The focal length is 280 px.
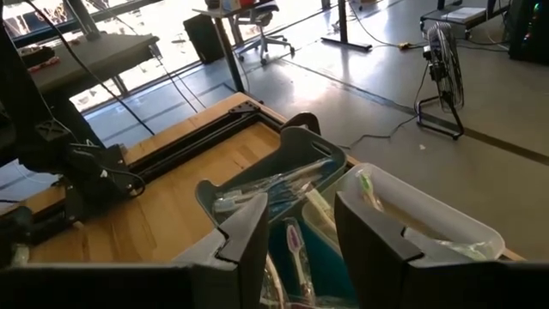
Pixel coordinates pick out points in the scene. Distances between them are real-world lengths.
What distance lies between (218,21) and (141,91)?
163.3 cm

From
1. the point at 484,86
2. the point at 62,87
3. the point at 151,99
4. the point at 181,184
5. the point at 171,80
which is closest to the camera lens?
the point at 181,184

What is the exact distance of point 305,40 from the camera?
350.1 centimetres

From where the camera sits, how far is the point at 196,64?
11.673ft

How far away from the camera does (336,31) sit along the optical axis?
3.470 metres

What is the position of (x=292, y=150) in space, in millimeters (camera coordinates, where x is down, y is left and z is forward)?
(-7, -31, 472)

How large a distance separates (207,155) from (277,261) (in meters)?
0.338

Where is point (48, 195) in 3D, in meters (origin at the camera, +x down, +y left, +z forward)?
(0.089, 0.494, 0.610)

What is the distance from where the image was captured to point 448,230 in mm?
318

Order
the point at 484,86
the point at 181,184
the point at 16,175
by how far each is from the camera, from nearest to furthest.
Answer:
1. the point at 181,184
2. the point at 484,86
3. the point at 16,175

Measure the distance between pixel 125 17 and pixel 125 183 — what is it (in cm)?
317.3

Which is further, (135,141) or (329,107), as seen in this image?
(135,141)

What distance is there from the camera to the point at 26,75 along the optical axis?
420mm

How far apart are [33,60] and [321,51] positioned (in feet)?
9.005

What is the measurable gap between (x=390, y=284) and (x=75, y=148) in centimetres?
55.4

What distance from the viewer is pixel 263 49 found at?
11.131ft

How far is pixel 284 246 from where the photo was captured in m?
0.323

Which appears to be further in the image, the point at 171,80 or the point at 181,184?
the point at 171,80

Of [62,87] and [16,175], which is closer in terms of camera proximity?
[62,87]

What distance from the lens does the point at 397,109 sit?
6.624ft

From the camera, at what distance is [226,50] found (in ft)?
8.193

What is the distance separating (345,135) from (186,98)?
1838 millimetres

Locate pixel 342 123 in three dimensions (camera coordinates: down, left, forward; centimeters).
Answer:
(-23.2, -50.3, 205.0)
